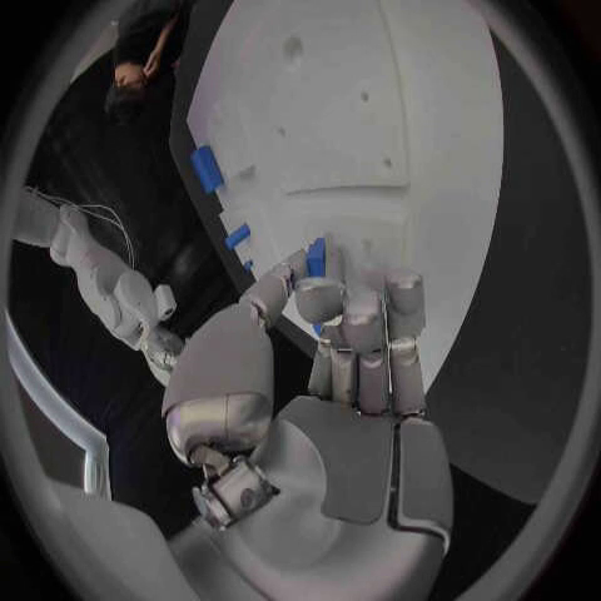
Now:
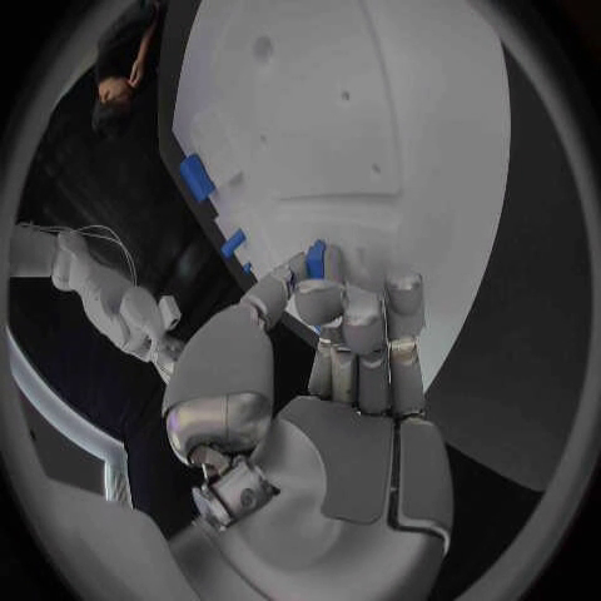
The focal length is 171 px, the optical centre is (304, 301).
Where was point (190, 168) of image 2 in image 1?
[200, 159]
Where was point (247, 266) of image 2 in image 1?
[248, 264]
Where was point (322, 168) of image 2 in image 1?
[336, 161]
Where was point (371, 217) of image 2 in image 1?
[379, 211]
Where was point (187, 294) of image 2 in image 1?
[183, 293]
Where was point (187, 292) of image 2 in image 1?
[183, 290]
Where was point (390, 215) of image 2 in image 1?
[397, 210]
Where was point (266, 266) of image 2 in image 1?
[267, 263]
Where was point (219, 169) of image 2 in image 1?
[231, 162]
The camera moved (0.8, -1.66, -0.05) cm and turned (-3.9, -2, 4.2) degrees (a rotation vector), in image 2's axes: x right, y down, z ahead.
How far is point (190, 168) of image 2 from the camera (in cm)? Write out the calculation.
Match in image 1: (200, 159)
Lens distortion: too large to triangulate
Estimated depth ≈ 18.7 cm
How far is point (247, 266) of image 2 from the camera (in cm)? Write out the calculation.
Match in image 1: (248, 264)
Lens distortion: too large to triangulate
Estimated depth ≈ 29.6 cm
